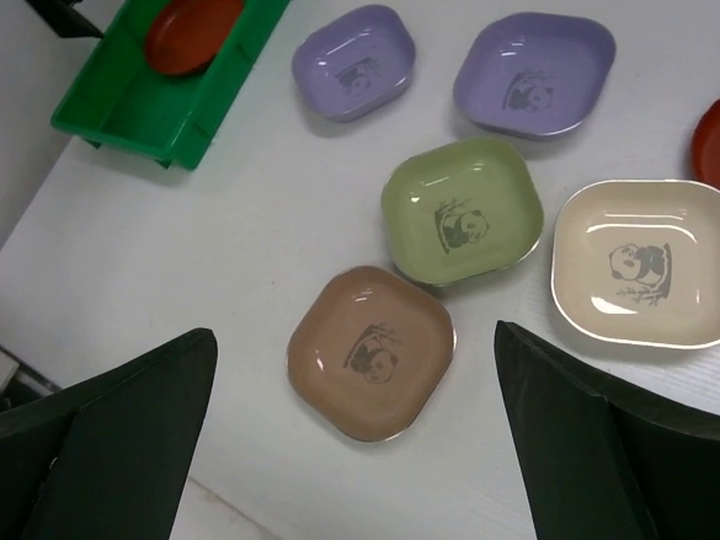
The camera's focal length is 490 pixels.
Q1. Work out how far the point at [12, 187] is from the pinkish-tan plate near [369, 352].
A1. Approximately 25.0in.

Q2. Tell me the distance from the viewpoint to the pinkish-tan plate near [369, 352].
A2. Close to 18.5in.

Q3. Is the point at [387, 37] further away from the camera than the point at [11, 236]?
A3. no

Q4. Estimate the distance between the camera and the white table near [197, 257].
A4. 23.1in from the camera.

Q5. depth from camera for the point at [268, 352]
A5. Somewhere near 20.0in.

